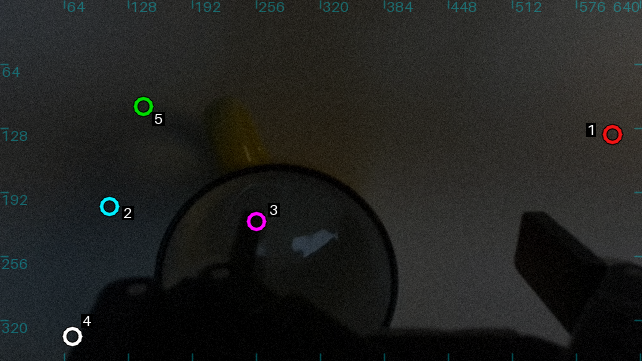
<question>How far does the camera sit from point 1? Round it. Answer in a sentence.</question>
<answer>Judging by eye, point 1 is 10 in from the camera.</answer>
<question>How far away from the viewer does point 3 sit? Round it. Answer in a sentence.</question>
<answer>From where the picture was taken, point 3 is about 6 in away.</answer>
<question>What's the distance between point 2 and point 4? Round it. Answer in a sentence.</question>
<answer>From point 2 to point 4 it is 3 in.</answer>
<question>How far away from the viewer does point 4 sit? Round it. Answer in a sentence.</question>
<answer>Point 4 lies at roughly 11 in from the camera.</answer>
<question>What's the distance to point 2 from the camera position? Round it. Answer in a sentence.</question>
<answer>Point 2 appears at a camera distance of 11 in.</answer>
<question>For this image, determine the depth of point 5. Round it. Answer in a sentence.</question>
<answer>Point 5 appears at a camera distance of 10 in.</answer>
